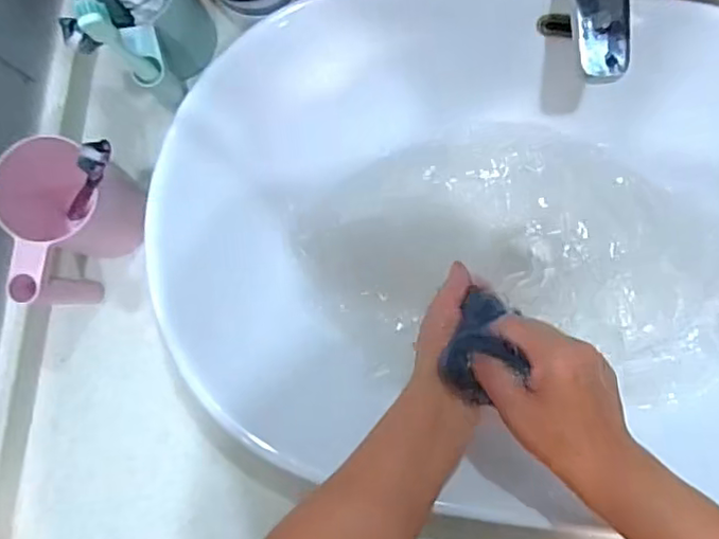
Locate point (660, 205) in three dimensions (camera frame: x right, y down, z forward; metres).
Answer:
(0.260, -0.054, 0.557)

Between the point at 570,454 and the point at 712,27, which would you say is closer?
the point at 570,454

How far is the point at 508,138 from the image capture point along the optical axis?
57.0cm

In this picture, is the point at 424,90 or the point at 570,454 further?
the point at 424,90

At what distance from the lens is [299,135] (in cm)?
55.1

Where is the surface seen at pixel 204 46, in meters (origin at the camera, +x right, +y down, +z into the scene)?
(-0.124, -0.180, 0.553)

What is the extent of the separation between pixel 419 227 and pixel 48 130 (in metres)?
0.307

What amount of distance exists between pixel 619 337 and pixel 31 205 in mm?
492

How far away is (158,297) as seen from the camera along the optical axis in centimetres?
49.1

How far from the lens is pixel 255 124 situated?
0.534 metres

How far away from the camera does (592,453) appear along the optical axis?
38.3cm

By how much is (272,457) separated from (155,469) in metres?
0.107

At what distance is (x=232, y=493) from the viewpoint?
21.06 inches

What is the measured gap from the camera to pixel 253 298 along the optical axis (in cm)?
53.3

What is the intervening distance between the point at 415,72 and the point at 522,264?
18.8 cm

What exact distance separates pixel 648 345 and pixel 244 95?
393 millimetres

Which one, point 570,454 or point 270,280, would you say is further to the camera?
point 270,280

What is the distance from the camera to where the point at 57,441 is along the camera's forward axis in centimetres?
55.0

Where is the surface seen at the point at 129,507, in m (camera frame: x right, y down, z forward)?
(-0.185, 0.195, 0.548)

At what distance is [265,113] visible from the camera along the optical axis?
1.758ft

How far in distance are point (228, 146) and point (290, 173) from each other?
54 millimetres
